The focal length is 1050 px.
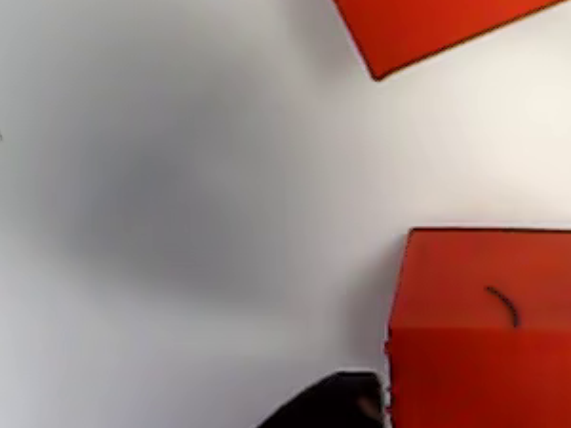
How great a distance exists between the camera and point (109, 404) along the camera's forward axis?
0.415 feet

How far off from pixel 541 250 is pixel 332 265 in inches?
0.85

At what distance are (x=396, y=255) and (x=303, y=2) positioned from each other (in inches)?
1.08

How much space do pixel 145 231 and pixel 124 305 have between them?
0.011 metres

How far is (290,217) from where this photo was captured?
107mm

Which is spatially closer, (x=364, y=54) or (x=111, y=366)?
(x=364, y=54)

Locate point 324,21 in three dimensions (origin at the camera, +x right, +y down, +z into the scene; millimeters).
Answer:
(3, -18, 96)

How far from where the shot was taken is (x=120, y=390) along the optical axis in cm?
12.5

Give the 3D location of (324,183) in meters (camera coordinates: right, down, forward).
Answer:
(0.004, -0.003, 0.104)

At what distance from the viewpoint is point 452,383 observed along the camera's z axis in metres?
0.096

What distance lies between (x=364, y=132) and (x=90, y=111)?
3.0 cm

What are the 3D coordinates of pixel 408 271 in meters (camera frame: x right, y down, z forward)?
(0.012, 0.006, 0.101)

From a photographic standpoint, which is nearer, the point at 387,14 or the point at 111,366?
the point at 387,14

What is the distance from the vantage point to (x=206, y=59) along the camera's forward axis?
101 mm

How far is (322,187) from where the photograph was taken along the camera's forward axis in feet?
0.341

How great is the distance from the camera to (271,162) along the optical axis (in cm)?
10.4

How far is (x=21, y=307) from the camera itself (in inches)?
4.86

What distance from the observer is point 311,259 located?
0.108 metres

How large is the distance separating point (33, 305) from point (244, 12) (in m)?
0.048

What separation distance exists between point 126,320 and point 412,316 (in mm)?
39
